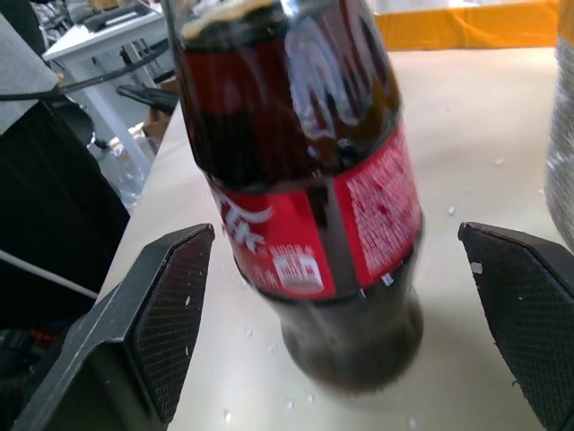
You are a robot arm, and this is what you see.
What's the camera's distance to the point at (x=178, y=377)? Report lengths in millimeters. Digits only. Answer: 72
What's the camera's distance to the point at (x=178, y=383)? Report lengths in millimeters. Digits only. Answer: 72
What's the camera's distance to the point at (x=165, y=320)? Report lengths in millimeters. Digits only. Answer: 68
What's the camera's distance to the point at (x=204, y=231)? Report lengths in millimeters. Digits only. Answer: 97
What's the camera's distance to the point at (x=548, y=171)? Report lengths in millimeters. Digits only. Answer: 153
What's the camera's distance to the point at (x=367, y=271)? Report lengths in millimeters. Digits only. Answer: 85
